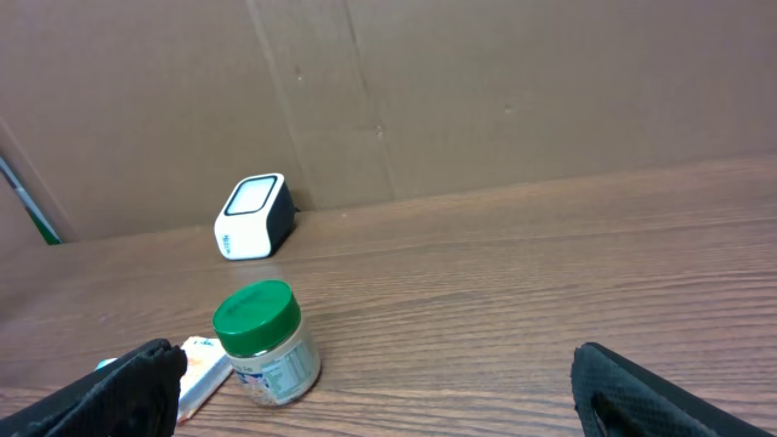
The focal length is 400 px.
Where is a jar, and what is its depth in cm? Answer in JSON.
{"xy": [260, 325], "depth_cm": 29.1}
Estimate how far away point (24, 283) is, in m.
0.717
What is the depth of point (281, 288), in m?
0.332
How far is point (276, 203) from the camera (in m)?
0.586
